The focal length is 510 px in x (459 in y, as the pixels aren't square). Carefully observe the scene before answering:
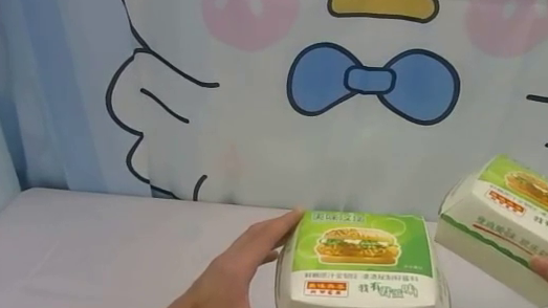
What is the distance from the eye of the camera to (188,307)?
38.3cm

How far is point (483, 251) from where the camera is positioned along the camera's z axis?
0.407 meters

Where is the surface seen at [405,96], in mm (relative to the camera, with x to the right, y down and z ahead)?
(164, -80, 636)

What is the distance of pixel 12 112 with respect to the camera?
716 millimetres

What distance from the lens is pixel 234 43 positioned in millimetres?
601

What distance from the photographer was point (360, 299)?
35.8 cm

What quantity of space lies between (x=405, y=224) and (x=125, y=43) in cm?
41.7

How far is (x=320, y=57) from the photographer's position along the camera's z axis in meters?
0.622

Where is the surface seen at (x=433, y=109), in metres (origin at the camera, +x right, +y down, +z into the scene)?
(0.196, -0.061, 0.627)

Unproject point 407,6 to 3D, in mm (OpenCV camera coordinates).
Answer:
(153, -187, 581)

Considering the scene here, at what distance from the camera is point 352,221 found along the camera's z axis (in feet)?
1.389

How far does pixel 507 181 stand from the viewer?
1.389 ft

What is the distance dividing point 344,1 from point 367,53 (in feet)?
0.247

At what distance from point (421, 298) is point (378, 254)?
49 millimetres

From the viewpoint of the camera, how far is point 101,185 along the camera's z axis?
0.741 m

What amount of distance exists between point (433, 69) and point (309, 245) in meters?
0.318

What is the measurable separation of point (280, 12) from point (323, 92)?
12.3 centimetres

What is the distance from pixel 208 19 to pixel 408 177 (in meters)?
0.348
